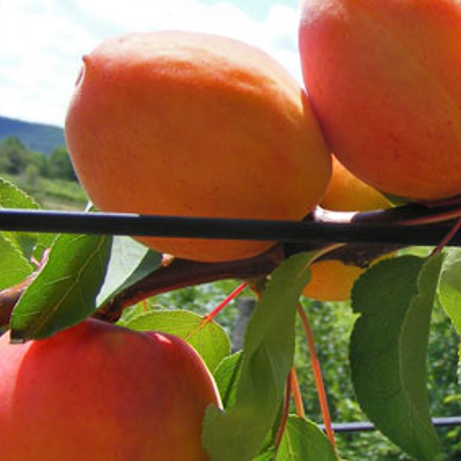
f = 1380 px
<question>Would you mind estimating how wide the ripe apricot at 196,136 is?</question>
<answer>Approx. 4.9 centimeters</answer>
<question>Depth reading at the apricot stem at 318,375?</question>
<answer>Approx. 30.9 centimeters</answer>
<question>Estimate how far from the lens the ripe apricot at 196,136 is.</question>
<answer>Approx. 25.3 centimeters</answer>
